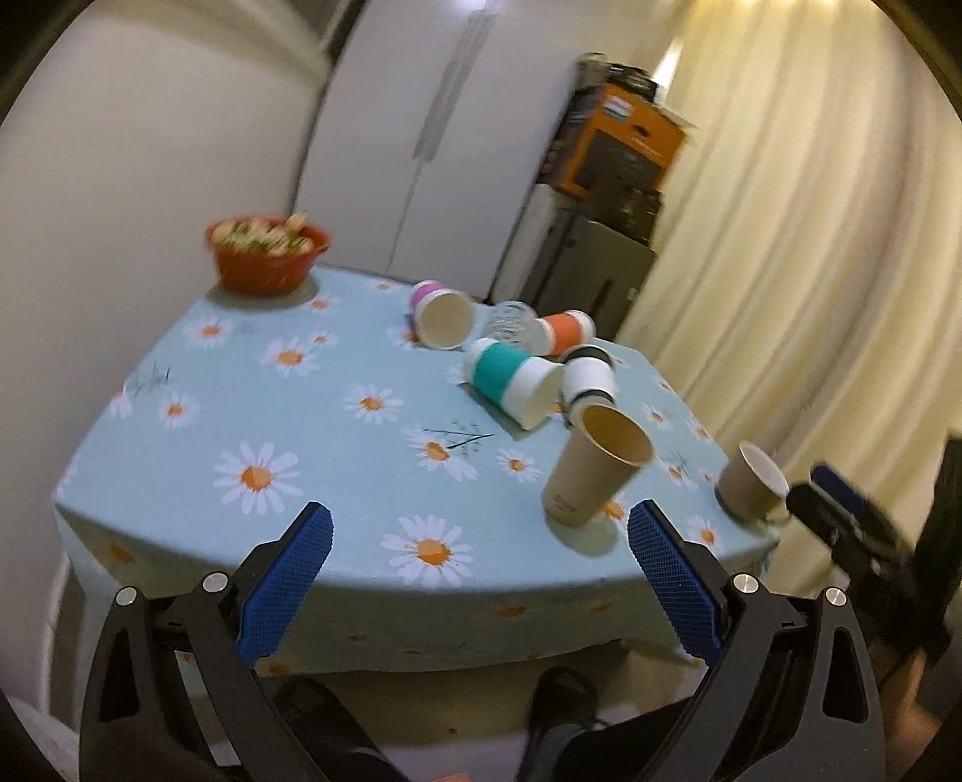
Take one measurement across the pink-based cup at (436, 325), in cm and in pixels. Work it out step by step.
Actual span ≈ 7.6 cm
Edge pixels: (428, 347), (450, 289)
Span in the image = √((450 − 428)² + (347 − 289)²) = 62 px
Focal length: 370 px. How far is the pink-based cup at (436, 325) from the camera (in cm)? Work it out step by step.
Depth = focal length × actual span / span in the image = 370 × 7.6 / 62 = 45.4 cm
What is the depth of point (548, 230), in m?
1.402
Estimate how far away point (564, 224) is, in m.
1.300
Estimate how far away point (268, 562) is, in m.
0.074
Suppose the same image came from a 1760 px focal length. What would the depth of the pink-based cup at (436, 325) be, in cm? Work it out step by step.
Depth = focal length × actual span / span in the image = 1760 × 7.6 / 62 = 215.7 cm
